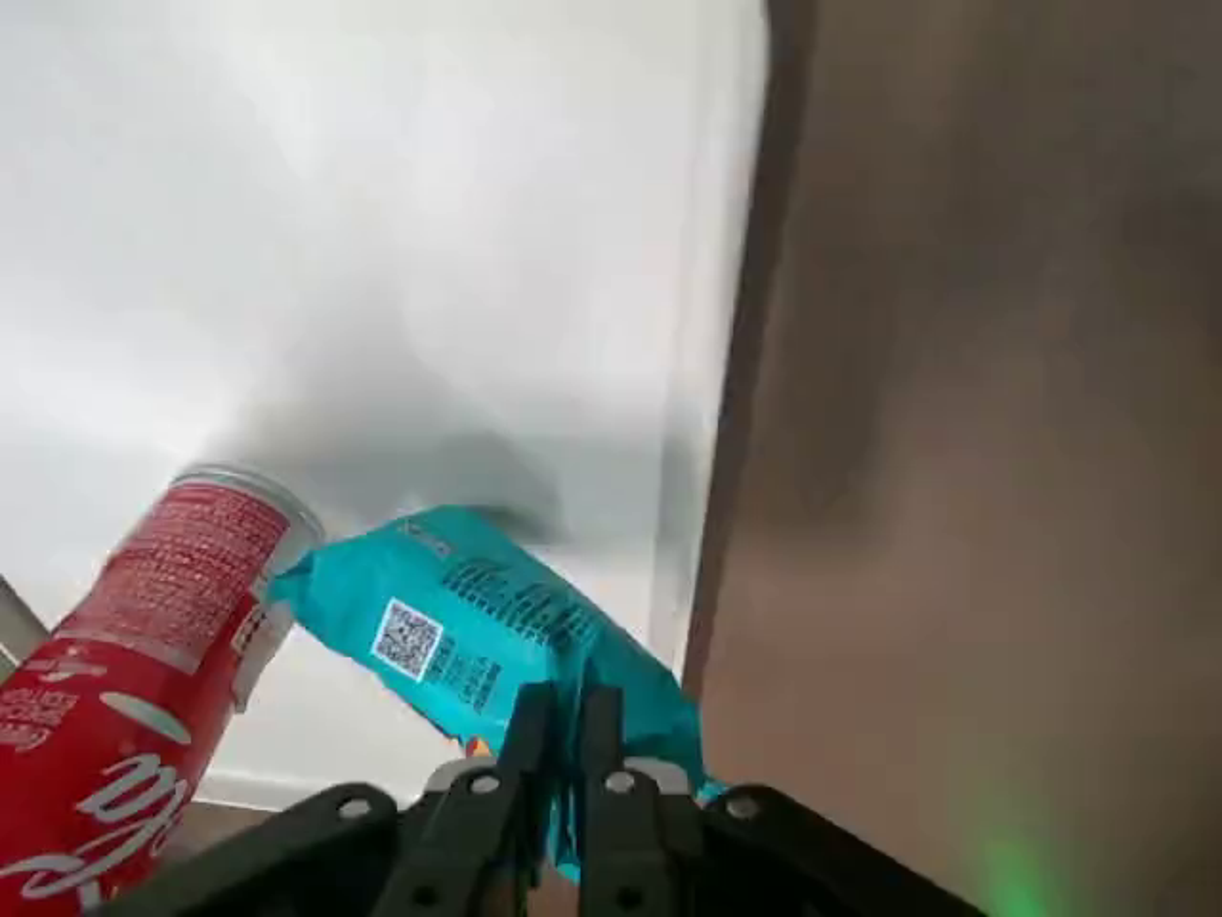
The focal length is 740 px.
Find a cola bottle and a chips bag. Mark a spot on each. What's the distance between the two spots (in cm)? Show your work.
Cola bottle: at (132, 652), depth ≈ 17.8 cm
Chips bag: at (487, 619), depth ≈ 15.9 cm
Gap in the image plane ≈ 9.1 cm
Depth gap = 17.8 - 15.9 = 1.9 cm
Distance = √(gap in the image plane² + depth gap²) = √(9.1² + 1.9²) = 9.3 cm
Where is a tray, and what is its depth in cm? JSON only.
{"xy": [384, 209], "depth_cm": 16.5}
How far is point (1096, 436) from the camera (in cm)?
18.4
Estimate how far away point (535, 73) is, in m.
0.143
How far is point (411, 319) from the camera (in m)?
0.184
